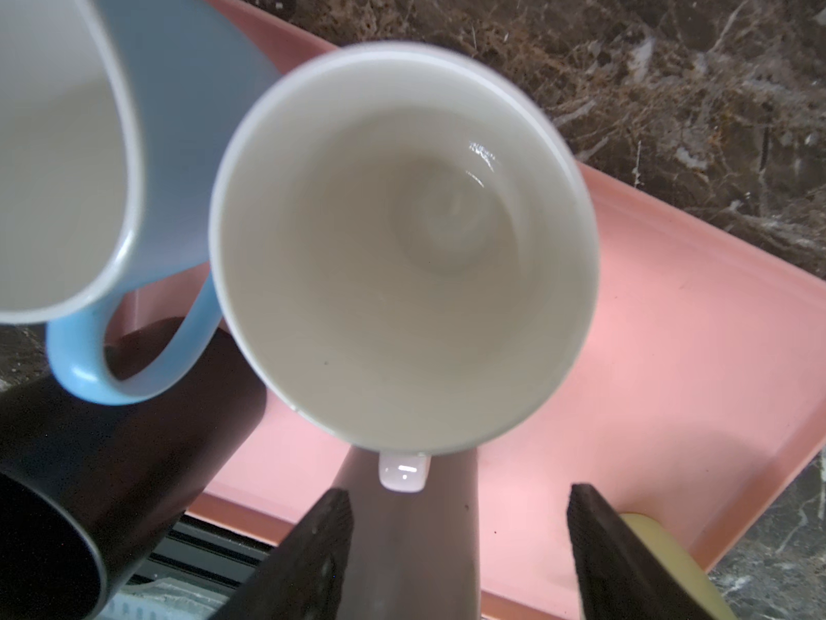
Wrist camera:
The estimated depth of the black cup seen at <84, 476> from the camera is 11.4 cm.
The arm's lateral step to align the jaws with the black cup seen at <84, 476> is 12.3 cm to the left.
